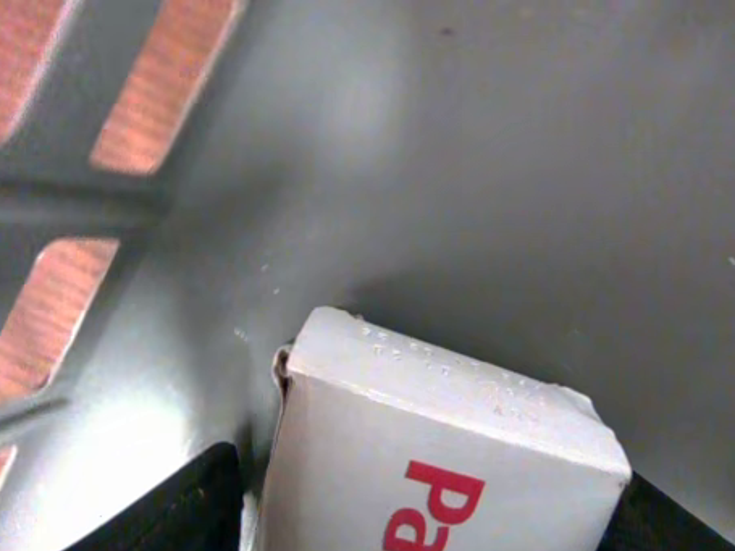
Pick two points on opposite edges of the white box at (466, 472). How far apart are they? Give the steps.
Physical span ≈ 4.8 cm
Opposite edges: (273, 441), (621, 498)
Span in the image = √((621 − 273)² + (498 − 441)²) = 353 px
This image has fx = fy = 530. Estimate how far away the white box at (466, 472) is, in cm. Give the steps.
Distance from the camera = focal length × physical span / span in the image = 530 × 4.8 / 353 = 7.2 cm
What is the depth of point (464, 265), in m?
0.091
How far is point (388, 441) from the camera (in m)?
0.068
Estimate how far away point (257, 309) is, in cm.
9.3
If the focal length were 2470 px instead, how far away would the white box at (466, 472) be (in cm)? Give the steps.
Distance from the camera = focal length × physical span / span in the image = 2470 × 4.8 / 353 = 33.6 cm
